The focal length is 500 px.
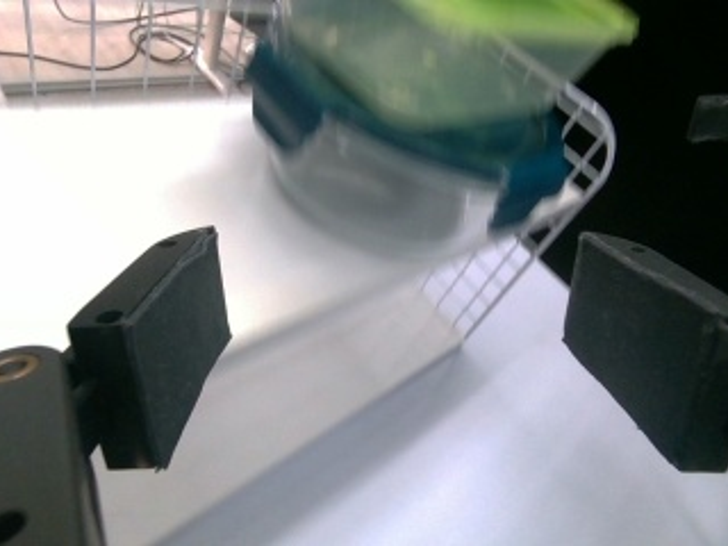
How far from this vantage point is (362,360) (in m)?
0.43

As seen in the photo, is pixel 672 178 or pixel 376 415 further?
pixel 672 178

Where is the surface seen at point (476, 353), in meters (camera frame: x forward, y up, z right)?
(0.506, -0.083, 0.115)

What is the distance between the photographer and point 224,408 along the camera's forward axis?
1.173ft

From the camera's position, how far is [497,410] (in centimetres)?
46.6

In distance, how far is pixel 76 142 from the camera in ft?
0.75

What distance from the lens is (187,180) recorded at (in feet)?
0.77

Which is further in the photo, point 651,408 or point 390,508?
point 390,508

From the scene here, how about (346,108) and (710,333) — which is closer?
(710,333)

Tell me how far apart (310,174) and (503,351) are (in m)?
0.37

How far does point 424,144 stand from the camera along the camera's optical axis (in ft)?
0.63

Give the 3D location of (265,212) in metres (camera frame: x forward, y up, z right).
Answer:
(0.235, 0.029, -0.047)

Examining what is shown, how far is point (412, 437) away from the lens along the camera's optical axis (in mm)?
413

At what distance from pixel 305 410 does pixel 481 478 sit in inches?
6.29

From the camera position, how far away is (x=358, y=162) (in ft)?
0.67

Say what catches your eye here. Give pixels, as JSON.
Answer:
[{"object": "green-lidded container", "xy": [451, 69]}]

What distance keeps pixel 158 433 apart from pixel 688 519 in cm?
55.0

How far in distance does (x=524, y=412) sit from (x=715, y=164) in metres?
0.73
